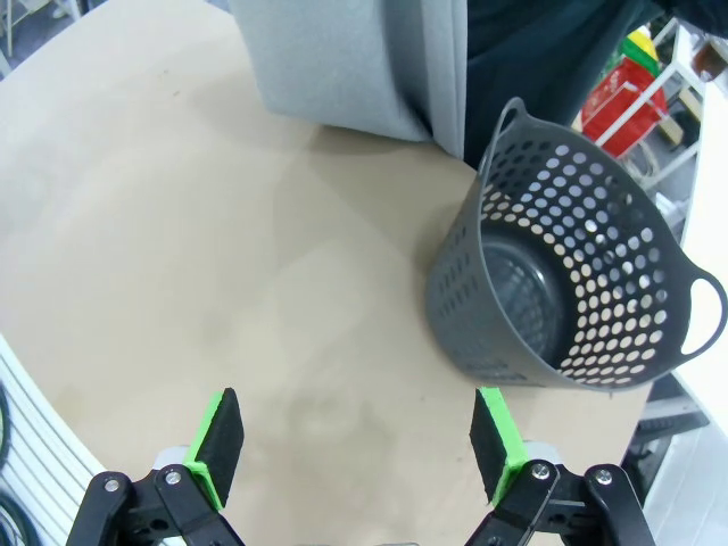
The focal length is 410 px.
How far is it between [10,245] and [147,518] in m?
0.54

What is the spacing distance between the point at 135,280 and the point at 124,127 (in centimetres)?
23.2

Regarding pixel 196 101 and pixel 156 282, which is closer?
pixel 156 282

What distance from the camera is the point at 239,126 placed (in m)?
0.51

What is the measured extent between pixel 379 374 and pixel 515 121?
292 mm

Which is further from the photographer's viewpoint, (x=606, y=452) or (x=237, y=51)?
(x=237, y=51)

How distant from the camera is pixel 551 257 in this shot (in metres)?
0.49

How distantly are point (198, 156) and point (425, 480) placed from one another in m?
0.48

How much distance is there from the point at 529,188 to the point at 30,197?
2.091ft

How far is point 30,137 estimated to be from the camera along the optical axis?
44.8 cm

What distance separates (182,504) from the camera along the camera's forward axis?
0.247 ft

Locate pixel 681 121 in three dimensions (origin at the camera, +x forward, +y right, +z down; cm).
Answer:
(214.6, 227.5, -116.9)

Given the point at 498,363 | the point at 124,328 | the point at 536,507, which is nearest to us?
the point at 536,507

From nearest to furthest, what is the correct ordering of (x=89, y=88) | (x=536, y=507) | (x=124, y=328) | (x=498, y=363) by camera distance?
(x=536, y=507) < (x=498, y=363) < (x=124, y=328) < (x=89, y=88)

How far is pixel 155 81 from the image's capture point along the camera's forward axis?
1.675 ft

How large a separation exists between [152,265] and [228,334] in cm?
12.2

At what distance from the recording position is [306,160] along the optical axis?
0.51 m

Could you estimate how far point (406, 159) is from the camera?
53.7 centimetres

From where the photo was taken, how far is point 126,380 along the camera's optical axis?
0.39m

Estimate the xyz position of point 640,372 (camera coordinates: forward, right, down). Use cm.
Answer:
(33.5, 27.2, 8.6)

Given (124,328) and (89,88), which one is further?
(89,88)

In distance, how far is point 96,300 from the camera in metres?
0.41

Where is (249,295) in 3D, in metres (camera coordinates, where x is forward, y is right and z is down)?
(0.444, -0.125, 0.012)
